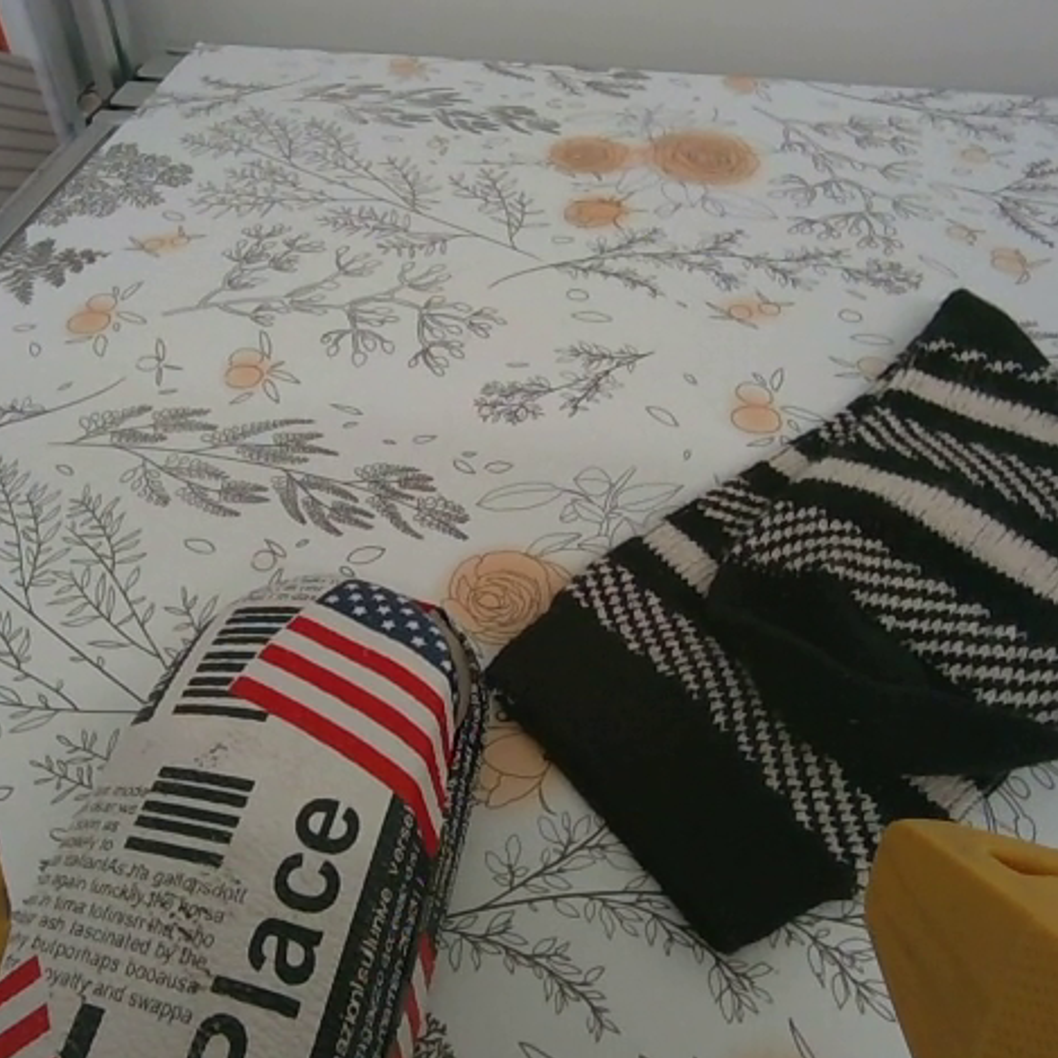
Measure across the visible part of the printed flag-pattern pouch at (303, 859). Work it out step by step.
Actual size ≈ 6.3 cm
Opposite edges: (78, 812), (447, 890)
Size in pixels = √((447 - 78)² + (890 - 812)²) = 377 px
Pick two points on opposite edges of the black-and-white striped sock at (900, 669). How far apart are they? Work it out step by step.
Actual size ≈ 8.6 cm
Opposite edges: (749, 468), (992, 791)
Size in pixels = √((992 - 749)² + (791 - 468)²) = 404 px
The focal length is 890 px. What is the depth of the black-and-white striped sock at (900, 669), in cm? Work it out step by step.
Distance = focal length · actual size / size in pixels = 890 · 8.6 / 404 = 18.9 cm
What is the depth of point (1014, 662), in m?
0.17
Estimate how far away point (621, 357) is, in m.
0.25
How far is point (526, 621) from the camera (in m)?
0.19
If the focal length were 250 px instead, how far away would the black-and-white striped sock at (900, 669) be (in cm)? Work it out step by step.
Distance = focal length · actual size / size in pixels = 250 · 8.6 / 404 = 5.3 cm
